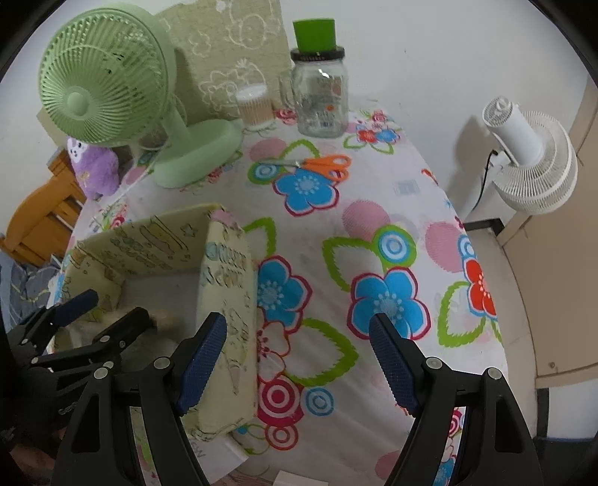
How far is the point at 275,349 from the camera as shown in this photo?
0.194 m

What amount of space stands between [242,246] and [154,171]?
1.020 feet

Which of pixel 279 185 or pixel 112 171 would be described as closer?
pixel 279 185

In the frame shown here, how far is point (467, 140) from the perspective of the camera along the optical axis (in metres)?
0.468

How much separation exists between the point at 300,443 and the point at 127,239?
9.32 inches

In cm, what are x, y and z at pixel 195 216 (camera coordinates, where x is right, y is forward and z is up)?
(-7.5, 15.6, 2.9)

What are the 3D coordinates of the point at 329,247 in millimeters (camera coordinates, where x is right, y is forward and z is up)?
(33, 233, 9)

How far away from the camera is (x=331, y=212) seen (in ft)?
0.829

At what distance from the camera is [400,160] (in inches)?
11.02

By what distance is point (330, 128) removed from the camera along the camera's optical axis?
29.7 centimetres

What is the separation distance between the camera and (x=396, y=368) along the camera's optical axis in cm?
8.0

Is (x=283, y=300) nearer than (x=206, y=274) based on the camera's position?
No

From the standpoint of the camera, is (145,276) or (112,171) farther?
(112,171)

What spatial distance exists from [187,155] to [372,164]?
0.935 feet

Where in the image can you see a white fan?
[531,157]

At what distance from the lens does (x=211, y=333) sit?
0.311 feet

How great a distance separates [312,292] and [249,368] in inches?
3.60

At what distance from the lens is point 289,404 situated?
0.556 ft
